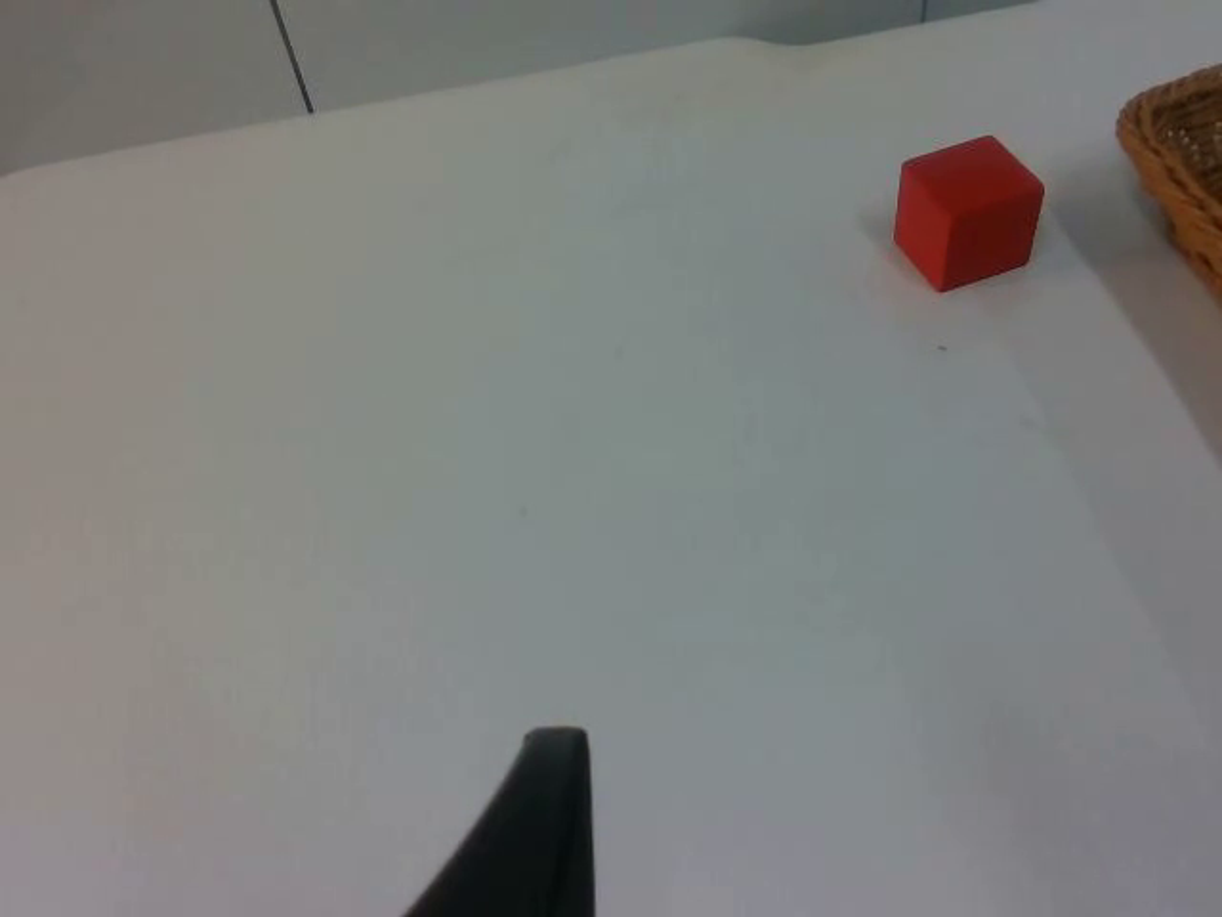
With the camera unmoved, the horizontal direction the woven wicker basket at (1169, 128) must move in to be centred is left.
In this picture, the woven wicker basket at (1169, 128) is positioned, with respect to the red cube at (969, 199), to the right.
